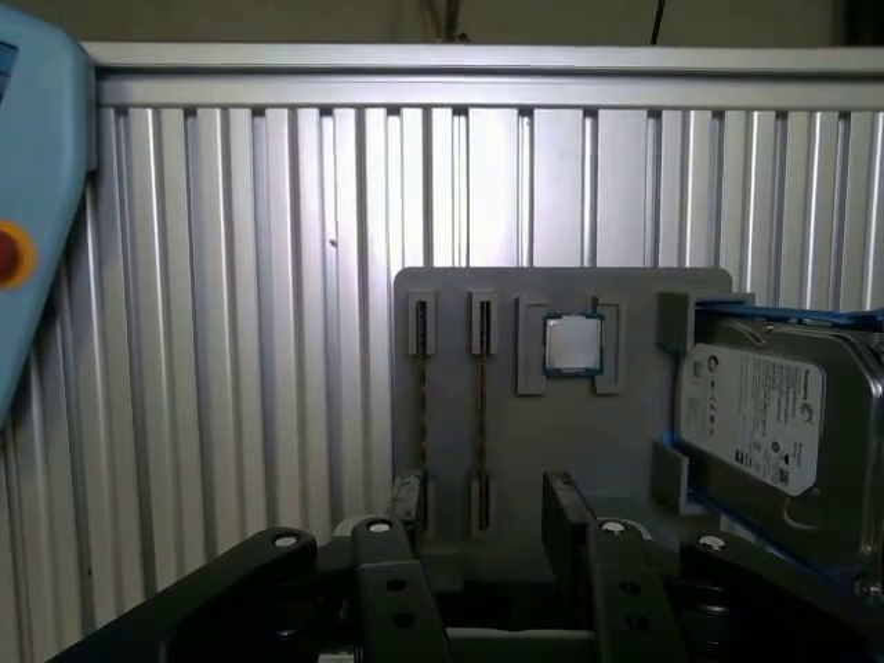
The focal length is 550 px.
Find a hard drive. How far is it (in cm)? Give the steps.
Location: (774, 430)
Endpoints: (779, 322), (779, 546)
Size in pixels = 546 - 322 = 224 px
Real size: about 10.0 cm
Distance from the camera = focal length * real size / size in pixels = 550 * 10.0 / 224 = 24.6 cm
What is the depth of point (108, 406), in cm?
33.2
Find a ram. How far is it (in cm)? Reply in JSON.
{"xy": [482, 416], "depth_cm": 33.0}
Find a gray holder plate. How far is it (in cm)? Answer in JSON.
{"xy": [622, 442], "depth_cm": 33.9}
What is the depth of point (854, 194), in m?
0.338
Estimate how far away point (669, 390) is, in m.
0.336
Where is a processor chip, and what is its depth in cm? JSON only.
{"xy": [573, 344], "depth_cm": 32.1}
